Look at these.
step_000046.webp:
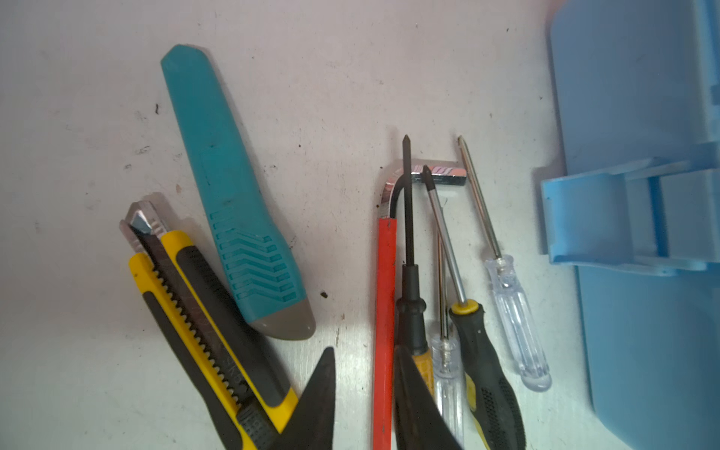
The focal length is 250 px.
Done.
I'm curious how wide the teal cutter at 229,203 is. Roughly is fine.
3 cm.
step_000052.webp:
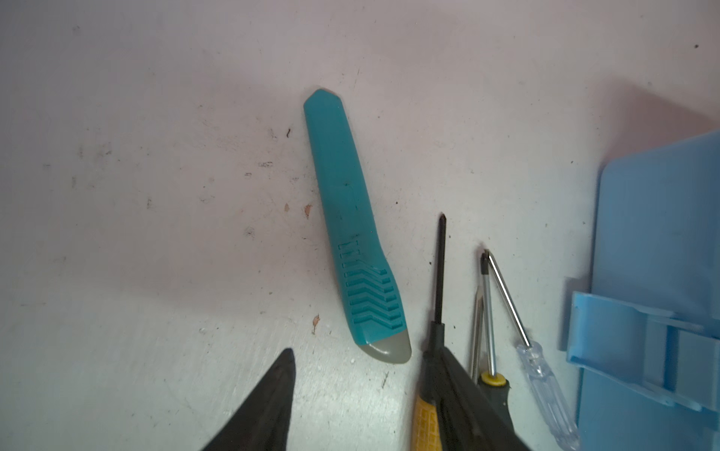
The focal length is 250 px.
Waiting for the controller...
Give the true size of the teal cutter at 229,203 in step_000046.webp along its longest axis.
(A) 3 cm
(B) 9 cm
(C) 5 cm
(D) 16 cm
D
